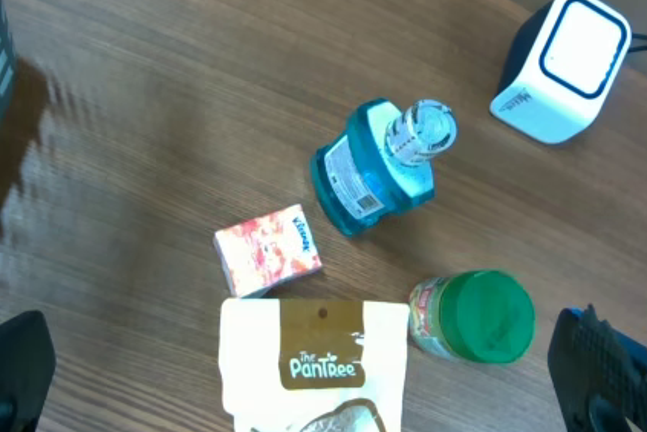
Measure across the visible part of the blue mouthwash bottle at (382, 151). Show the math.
Physical size ≈ 7.2 cm
Edges: (360, 107), (410, 207)
Size in pixels = √((410 − 360)² + (207 − 107)²) = 112 px
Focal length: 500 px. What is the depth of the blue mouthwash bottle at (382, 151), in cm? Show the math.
Depth = focal length × physical size ÷ size in pixels = 500 × 7.2 ÷ 112 = 32.1 cm
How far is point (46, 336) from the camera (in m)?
0.10
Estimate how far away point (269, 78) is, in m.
0.46
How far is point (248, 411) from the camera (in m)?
0.35
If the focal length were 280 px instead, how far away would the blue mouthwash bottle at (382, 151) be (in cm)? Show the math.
Depth = focal length × physical size ÷ size in pixels = 280 × 7.2 ÷ 112 = 18.0 cm
